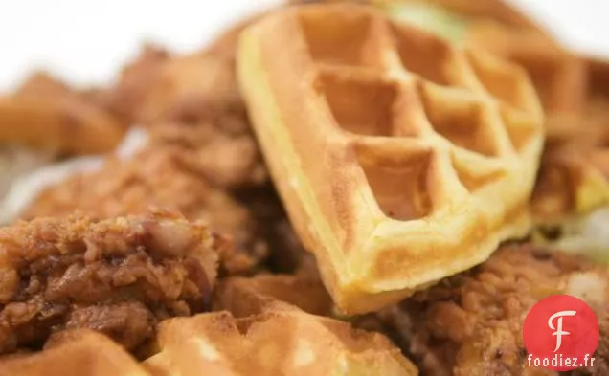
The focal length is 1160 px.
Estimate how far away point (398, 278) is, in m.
0.280
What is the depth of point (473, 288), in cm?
29.6
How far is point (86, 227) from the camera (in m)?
0.273
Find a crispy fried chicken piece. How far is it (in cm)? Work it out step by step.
Location: (158, 191)
Endpoints: (47, 189), (258, 224)
Span in the image = sqrt((258 - 47)^2 + (224 - 189)^2) = 214 px
True span ≈ 6.5 cm
Distance = focal length * true span / span in the image = 1160 * 6.5 / 214 = 35.2 cm
